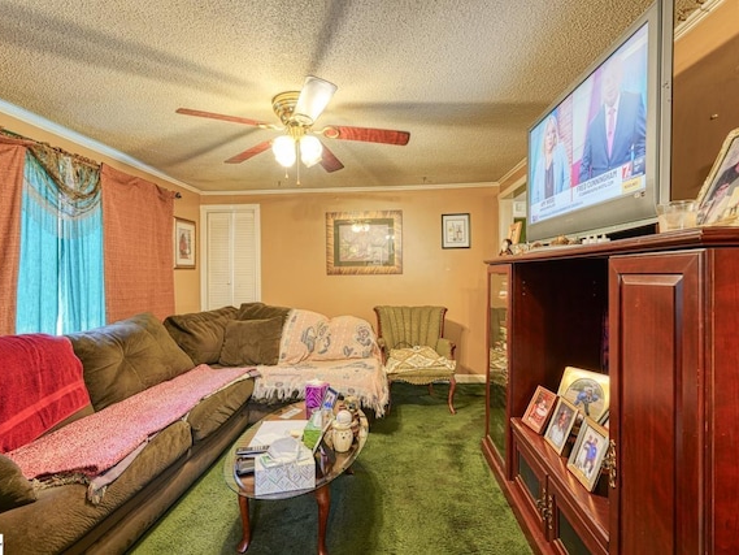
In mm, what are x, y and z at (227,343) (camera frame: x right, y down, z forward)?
(-1364, 634, 3279)

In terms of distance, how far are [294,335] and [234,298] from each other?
140cm

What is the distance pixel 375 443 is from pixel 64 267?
8.63 feet

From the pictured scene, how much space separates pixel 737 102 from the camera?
1.25 metres

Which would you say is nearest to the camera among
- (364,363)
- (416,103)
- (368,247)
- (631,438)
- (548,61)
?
(631,438)

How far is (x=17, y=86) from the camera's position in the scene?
6.18 feet

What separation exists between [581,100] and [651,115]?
44 cm

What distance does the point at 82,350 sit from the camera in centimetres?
207

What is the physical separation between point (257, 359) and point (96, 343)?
4.32ft

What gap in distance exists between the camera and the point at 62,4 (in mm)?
1332

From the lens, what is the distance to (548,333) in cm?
196

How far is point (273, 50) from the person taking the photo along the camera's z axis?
163cm

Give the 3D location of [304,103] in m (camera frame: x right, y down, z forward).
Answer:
(-0.32, -0.85, 1.69)

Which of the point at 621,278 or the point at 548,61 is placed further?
the point at 548,61

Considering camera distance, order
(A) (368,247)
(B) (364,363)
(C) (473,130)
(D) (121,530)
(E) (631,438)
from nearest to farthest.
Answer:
(E) (631,438)
(D) (121,530)
(C) (473,130)
(B) (364,363)
(A) (368,247)

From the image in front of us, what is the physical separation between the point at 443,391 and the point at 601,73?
3.17 metres

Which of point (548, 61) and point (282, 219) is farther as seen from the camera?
point (282, 219)

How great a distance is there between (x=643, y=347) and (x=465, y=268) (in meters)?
3.32

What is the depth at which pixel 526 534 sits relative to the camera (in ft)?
5.46

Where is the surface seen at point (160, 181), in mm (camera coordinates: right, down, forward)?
(-2207, -1010, 3567)

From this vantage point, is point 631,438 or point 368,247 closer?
point 631,438

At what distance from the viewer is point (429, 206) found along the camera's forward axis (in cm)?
422

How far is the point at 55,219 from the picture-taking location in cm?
237
